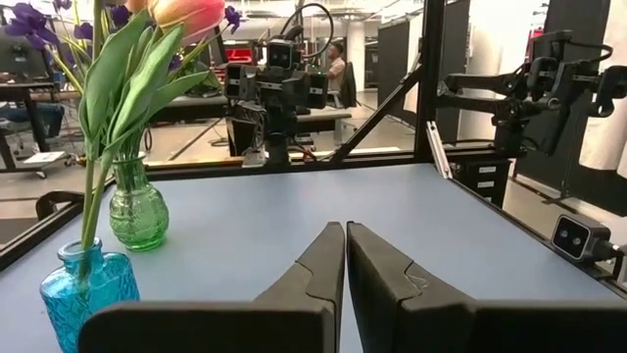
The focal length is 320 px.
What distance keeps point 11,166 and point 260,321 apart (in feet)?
15.518

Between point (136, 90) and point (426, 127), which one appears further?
point (426, 127)

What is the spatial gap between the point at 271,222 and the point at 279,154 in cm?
26.2

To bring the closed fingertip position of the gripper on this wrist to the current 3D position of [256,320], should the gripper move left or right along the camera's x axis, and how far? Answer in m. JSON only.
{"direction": "left", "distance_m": 0.017}

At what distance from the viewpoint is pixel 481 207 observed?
1.810 feet

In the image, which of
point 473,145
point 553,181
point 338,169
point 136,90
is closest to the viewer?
point 136,90

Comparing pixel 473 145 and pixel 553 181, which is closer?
pixel 473 145

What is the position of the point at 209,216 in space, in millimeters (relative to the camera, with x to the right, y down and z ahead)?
(-183, 62, 542)

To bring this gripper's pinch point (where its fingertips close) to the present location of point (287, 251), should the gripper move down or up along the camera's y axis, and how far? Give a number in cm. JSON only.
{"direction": "down", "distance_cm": 8.0}

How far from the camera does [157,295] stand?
0.357 metres

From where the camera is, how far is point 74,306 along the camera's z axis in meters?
0.246

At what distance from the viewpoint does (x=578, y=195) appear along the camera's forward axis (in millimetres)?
2388

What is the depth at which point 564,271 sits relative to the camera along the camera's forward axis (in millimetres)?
379

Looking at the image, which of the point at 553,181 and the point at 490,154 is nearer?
the point at 490,154

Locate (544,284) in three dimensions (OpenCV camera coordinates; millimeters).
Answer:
(260, 120, 358)

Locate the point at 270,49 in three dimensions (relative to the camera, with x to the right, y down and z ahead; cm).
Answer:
(-8.2, -23.4, 57.1)

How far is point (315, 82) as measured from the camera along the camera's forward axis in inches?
22.21

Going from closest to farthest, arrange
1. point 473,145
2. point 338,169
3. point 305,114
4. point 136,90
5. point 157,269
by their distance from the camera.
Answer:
point 136,90 < point 157,269 < point 338,169 < point 473,145 < point 305,114

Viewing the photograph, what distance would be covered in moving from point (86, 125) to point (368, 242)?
23.8 centimetres

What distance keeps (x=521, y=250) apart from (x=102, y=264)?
0.485m

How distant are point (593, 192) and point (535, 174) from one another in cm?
52.5

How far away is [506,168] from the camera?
0.827m

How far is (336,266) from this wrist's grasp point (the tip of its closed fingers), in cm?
3.8

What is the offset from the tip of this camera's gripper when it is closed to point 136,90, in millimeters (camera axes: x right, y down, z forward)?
(-134, -80, 107)

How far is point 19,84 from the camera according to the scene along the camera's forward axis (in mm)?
3398

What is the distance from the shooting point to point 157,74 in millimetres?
213

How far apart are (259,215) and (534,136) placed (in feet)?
2.461
